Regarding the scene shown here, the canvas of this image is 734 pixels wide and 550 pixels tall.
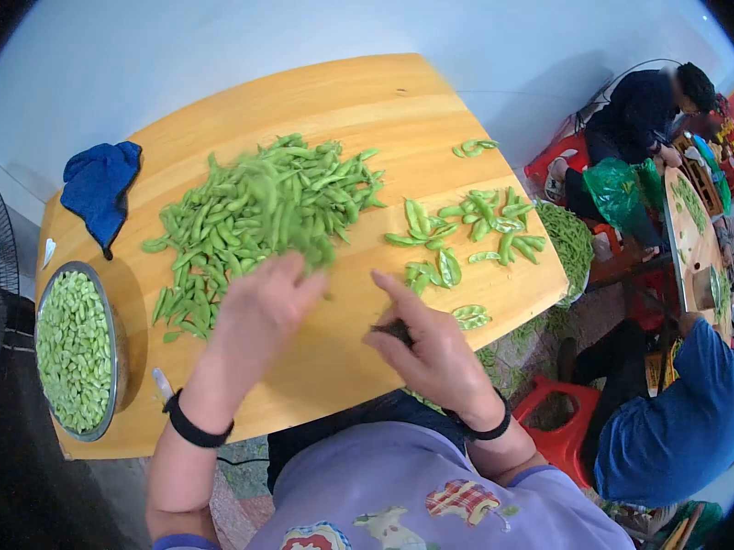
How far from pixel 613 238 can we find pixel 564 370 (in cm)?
88.2

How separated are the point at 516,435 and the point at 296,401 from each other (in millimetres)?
262

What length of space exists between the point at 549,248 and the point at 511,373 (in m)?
0.875

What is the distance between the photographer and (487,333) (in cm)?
33.8

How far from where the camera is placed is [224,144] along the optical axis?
38.3 centimetres

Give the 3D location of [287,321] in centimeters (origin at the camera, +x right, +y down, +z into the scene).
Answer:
(-5.8, 3.4, 19.8)

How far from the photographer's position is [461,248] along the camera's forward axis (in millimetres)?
361

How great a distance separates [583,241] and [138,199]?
134.9cm

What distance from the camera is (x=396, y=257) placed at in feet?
1.162

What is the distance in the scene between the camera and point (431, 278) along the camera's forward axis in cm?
33.4

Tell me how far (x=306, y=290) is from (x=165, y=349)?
0.784 feet

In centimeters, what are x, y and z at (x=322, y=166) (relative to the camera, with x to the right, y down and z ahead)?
(-5.8, -14.0, 34.4)

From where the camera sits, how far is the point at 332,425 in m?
0.385

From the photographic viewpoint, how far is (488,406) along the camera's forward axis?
0.213m

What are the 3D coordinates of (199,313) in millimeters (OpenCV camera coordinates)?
(-204, 47, 300)

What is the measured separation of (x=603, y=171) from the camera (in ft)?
2.549

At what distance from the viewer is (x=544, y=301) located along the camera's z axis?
0.356m
